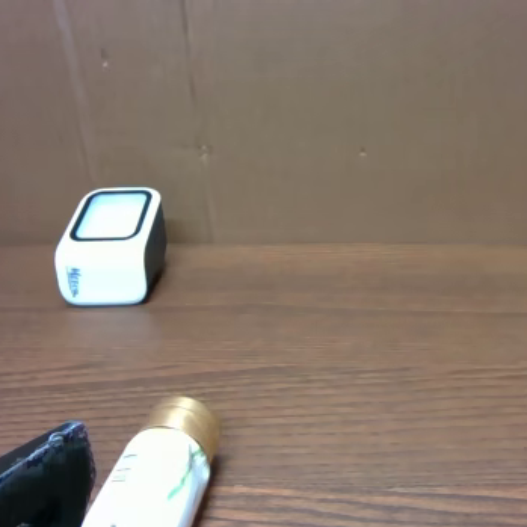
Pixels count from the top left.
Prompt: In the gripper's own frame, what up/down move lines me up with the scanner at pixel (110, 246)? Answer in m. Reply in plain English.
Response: The TCP, moving up or down in the gripper's frame to center on the scanner at pixel (110, 246), needs to go 0.109 m down.

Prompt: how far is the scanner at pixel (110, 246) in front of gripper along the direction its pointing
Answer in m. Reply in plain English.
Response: Measured along the approach axis, the fingertips are short of the scanner at pixel (110, 246) by 0.376 m.

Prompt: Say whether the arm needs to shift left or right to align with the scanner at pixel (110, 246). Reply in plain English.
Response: To center on the scanner at pixel (110, 246), the arm must translate left.

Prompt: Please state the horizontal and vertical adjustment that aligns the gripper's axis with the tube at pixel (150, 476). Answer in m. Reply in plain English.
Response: The alignment correction needed for the tube at pixel (150, 476) in the tool frame is 0.093 m left and 0.134 m down.

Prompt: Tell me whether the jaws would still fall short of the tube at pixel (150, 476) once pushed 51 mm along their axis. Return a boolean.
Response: true

